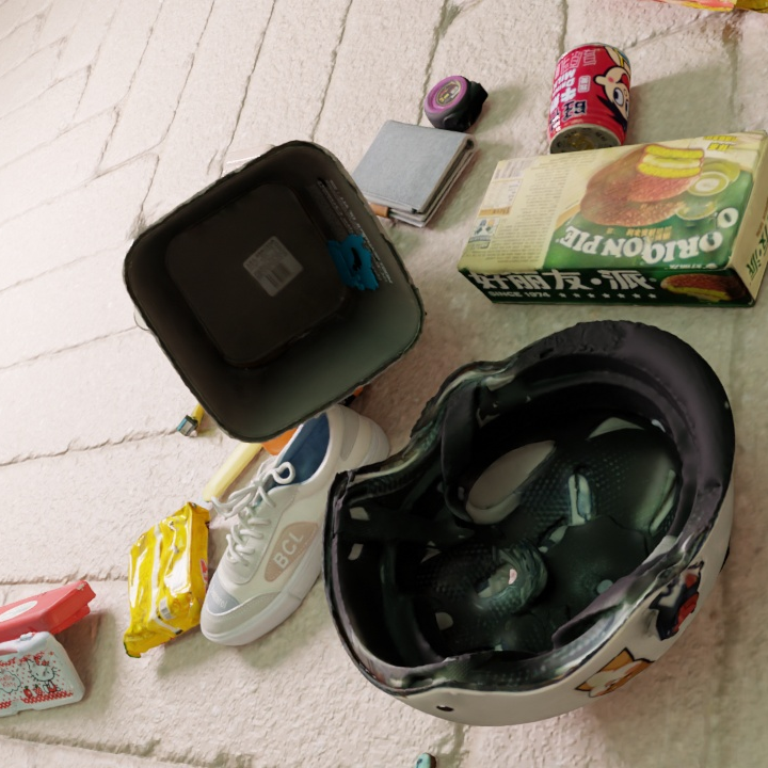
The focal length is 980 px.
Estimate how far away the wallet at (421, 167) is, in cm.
100.0
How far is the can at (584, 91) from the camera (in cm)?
84.7
